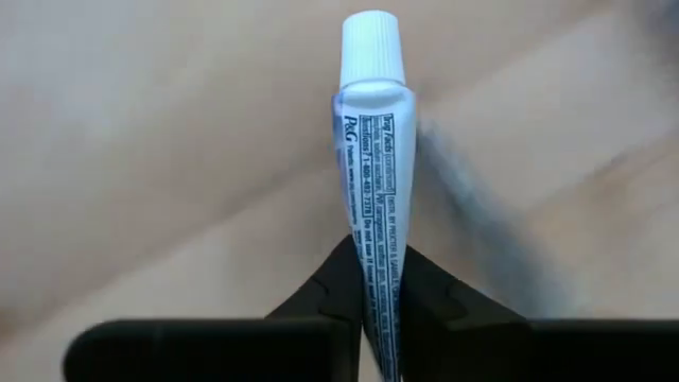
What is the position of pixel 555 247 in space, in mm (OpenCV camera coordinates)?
(73, 18, 117)

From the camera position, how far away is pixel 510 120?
114 mm

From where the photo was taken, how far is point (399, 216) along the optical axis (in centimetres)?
8.2

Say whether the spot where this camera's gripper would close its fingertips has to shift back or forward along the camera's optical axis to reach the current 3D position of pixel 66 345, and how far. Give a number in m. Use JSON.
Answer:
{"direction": "forward", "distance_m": 0.022}

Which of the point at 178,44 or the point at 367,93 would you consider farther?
the point at 178,44

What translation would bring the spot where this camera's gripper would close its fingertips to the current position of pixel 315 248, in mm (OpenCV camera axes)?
(-20, 0, 13)

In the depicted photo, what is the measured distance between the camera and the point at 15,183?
12.7cm

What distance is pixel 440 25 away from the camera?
0.371 feet

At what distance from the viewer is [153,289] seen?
0.417 feet

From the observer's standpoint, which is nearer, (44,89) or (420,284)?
(420,284)

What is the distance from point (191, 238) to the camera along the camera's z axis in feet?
0.41

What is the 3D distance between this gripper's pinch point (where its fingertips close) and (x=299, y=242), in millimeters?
28

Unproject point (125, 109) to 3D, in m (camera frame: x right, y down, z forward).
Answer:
(-0.077, -0.030, 0.122)

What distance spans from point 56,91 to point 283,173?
88mm

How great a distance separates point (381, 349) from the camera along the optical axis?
0.08 m

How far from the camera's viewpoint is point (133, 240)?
4.96 inches

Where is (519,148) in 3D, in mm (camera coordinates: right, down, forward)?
(60, -16, 115)

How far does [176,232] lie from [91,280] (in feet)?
0.13

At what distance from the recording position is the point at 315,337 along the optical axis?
0.04 meters

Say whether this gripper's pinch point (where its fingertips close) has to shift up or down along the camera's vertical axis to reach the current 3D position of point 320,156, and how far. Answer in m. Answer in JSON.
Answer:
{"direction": "up", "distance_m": 0.032}

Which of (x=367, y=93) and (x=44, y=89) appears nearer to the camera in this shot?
(x=367, y=93)

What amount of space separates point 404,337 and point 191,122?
0.10 meters

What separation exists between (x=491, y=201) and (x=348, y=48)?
0.07 meters

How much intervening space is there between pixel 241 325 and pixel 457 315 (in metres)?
0.04
